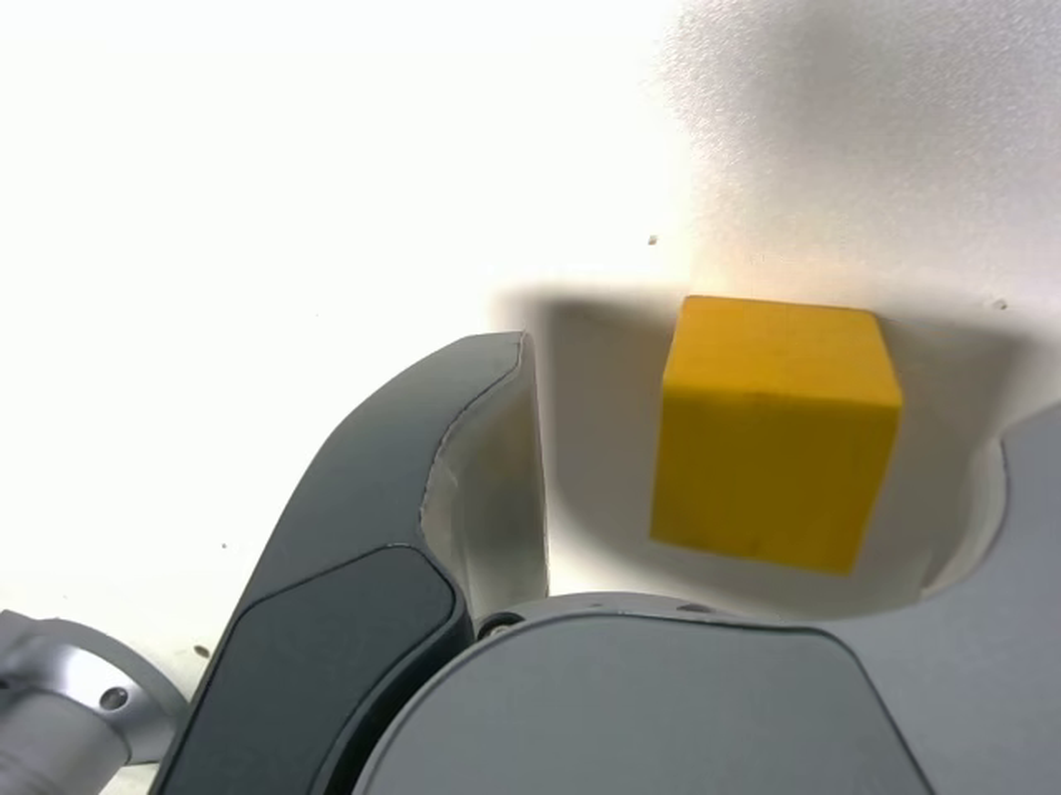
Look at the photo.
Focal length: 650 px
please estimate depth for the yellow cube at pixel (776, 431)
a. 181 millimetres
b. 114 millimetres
b
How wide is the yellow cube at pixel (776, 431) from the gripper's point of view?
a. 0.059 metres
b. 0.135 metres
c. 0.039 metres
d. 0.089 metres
c
